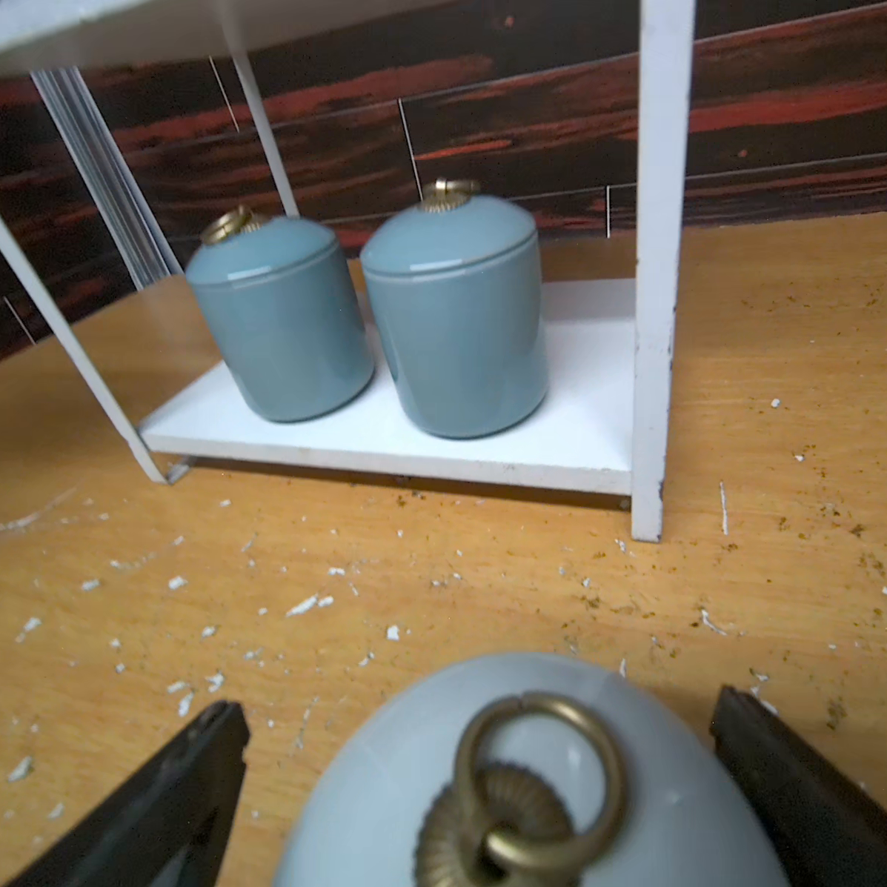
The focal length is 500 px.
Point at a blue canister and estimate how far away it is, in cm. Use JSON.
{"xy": [268, 276], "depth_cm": 22.8}
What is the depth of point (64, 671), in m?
0.213
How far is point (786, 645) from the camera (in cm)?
17.1
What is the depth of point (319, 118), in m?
0.589
